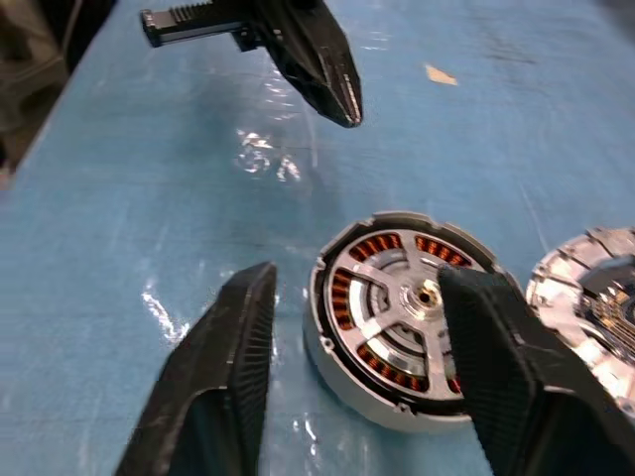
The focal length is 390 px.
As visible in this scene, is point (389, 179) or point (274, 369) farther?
point (389, 179)

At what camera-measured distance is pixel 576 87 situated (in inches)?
13.83

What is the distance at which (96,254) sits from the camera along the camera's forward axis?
0.186 meters

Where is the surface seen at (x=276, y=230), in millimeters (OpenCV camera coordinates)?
(-20, -5, 208)

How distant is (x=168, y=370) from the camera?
6.7cm

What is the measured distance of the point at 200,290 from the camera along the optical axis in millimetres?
182

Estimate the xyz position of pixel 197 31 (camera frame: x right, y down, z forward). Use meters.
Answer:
(-0.053, -0.095, 0.175)

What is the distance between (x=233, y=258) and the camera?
0.638ft

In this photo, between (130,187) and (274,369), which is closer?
(274,369)

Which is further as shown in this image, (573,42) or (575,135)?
(573,42)

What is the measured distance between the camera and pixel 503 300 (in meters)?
0.076

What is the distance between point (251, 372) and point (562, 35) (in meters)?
0.499

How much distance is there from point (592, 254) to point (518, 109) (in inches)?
7.33

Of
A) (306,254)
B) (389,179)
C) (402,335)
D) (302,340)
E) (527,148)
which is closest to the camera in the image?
(402,335)

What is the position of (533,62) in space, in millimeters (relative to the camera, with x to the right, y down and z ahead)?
(208, -169, 368)

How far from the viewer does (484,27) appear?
0.397m

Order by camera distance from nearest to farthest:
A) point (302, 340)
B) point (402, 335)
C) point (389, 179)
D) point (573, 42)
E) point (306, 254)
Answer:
point (402, 335), point (302, 340), point (306, 254), point (389, 179), point (573, 42)

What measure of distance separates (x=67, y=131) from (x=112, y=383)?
162mm

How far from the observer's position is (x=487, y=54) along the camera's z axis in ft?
1.196

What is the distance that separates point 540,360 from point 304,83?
0.481ft

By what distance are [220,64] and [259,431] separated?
278 millimetres

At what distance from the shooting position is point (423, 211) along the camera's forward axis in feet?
0.757
